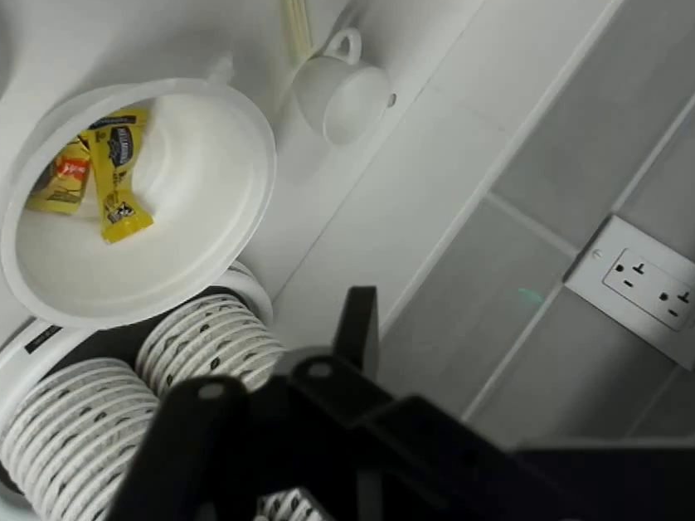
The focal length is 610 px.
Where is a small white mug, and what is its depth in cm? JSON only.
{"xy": [342, 88], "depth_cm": 41.8}
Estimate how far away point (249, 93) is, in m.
0.411
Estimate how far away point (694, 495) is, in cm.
8.5
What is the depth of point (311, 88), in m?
0.418
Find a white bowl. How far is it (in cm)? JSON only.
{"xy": [88, 283], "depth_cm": 35.0}
